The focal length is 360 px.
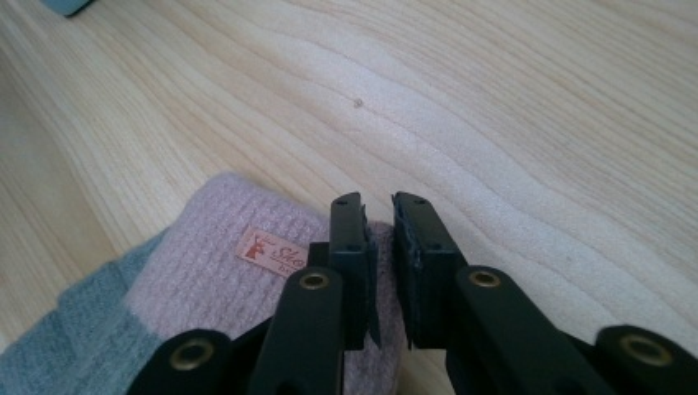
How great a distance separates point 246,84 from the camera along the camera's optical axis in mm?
149

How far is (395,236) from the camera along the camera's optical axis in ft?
0.313

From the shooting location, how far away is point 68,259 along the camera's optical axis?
13.4cm

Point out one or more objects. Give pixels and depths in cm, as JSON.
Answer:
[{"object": "small sewn label", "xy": [274, 250], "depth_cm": 9.8}, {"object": "pink cuff", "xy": [214, 272], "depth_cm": 9.6}]

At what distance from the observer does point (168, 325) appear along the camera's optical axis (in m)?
0.093

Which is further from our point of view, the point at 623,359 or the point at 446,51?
the point at 446,51

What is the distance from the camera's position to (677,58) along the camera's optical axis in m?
0.134

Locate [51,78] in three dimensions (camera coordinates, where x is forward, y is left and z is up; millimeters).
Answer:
(160, 134, 54)

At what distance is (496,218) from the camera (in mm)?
123

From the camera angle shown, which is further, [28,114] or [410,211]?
[28,114]

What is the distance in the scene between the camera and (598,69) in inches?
5.33

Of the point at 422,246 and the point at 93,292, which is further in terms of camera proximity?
the point at 93,292

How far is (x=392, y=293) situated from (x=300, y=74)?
98mm

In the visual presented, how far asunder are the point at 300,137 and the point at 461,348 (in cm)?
9.7

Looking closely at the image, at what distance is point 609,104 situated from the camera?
0.429 ft

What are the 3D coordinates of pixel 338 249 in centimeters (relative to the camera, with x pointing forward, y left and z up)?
(7.5, 0.2, -1.1)

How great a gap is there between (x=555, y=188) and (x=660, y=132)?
0.044 metres

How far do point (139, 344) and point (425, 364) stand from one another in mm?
78
